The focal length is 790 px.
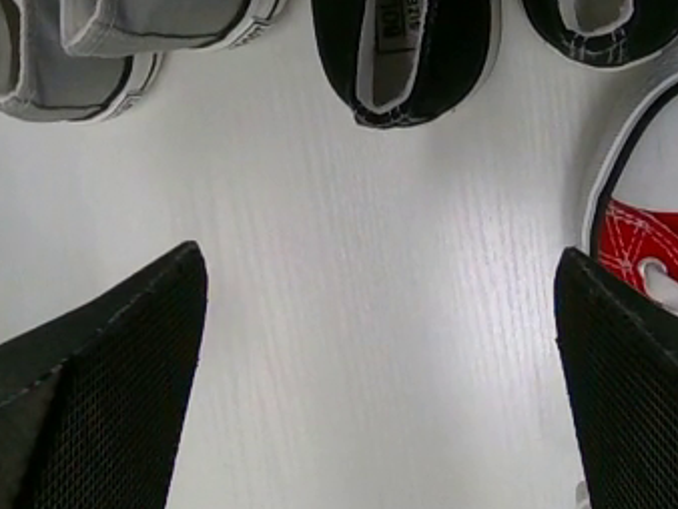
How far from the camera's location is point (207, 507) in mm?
369

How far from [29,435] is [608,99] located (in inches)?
9.45

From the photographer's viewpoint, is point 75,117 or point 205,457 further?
point 205,457

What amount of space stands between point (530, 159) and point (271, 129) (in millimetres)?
102

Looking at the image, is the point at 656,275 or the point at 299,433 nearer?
the point at 656,275

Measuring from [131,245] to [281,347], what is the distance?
0.257 ft

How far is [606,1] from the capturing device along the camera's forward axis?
0.235 metres

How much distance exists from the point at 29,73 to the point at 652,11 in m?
0.196

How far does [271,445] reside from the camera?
351mm

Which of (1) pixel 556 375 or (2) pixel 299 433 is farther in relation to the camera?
(2) pixel 299 433

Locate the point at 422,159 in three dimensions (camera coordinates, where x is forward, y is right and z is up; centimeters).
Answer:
(29.8, 3.2, 3.7)

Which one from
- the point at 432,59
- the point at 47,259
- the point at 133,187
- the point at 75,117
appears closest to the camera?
the point at 432,59

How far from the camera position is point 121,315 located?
0.110m

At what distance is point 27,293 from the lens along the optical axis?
0.367 meters

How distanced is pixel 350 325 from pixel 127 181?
0.368 feet

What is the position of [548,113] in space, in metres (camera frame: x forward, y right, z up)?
(0.279, 0.077, 0.052)

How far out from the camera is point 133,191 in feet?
1.109

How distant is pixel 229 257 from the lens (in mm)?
333

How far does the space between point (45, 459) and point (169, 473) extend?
0.046 metres

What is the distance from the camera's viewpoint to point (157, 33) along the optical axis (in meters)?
0.251

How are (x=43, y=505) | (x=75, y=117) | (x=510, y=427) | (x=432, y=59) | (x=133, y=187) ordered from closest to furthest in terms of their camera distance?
(x=43, y=505), (x=432, y=59), (x=75, y=117), (x=510, y=427), (x=133, y=187)

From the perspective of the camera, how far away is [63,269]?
35.8 centimetres

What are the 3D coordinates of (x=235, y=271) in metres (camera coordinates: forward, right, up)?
(0.334, -0.042, -0.006)
